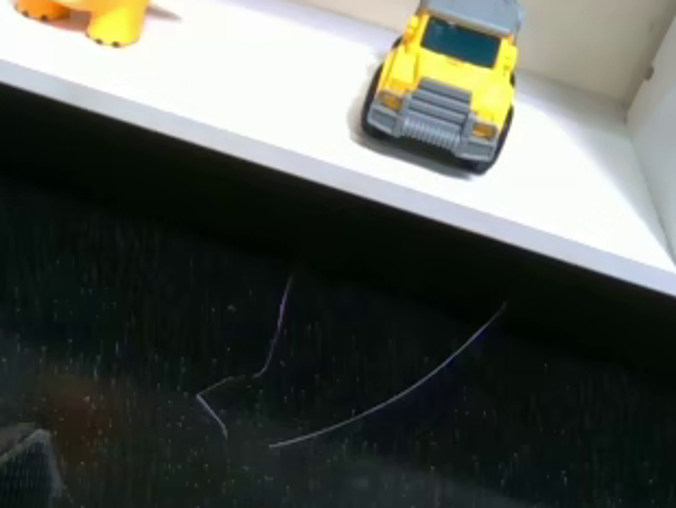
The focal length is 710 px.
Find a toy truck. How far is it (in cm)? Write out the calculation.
Location: (438, 104)
Endpoints: (396, 43), (512, 81)
Size in pixels = √((512 - 396)² + (81 - 43)²) = 122 px
Actual size ≈ 5.2 cm
Distance = focal length · actual size / size in pixels = 710 · 5.2 / 122 = 30.3 cm
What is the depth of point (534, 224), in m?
0.299
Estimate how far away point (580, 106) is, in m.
0.427
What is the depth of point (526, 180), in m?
0.330
